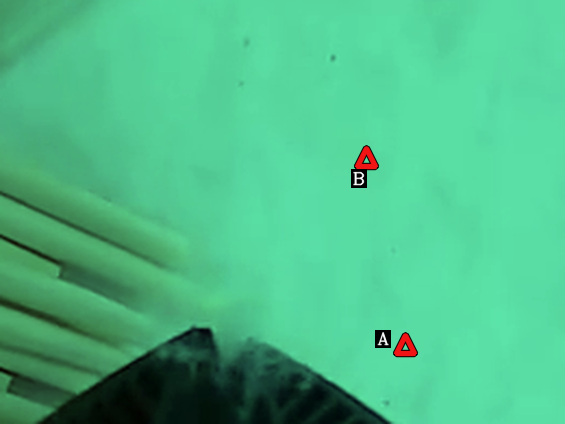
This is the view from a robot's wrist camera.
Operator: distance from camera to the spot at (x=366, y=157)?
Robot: Seen from the camera, the spot at (x=366, y=157) lies at a depth of 16.6 centimetres.
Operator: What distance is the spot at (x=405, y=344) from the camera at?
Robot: The z-distance from the camera to the spot at (x=405, y=344) is 16.4 centimetres.
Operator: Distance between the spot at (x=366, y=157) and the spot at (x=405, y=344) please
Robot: The actual distance between the spot at (x=366, y=157) and the spot at (x=405, y=344) is close to 3.2 centimetres.
